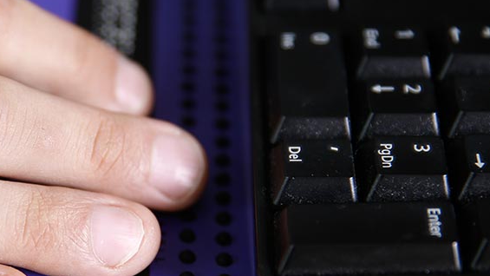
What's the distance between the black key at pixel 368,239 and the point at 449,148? 31 millimetres.
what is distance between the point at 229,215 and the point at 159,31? 62 millimetres.
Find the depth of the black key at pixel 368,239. 247 millimetres.
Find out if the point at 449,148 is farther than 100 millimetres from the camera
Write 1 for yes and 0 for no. 1
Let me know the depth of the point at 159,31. 320 millimetres.
